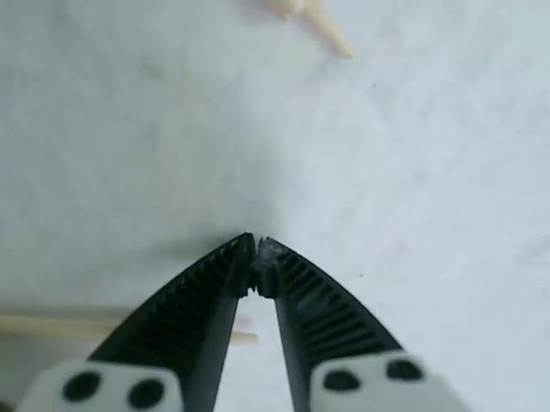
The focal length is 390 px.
In three-dimensional space, how far apart are the surface at column 113, row 132 and the surface at column 107, row 115 (centimetres)? 0.5
In three-dimensional space, how far apart are the surface at column 81, row 237 and the surface at column 226, row 307 (centimetres)? 6.2
In three-dimensional space, how far apart are the surface at column 184, row 56 and the surface at column 33, row 270 (centimetres)? 9.0
In this picture, how far from the camera is the surface at column 113, row 132 (centimetres)? 12.6
So how far away from us is the surface at column 505, row 336 in this picture (centimetres)? 18.2
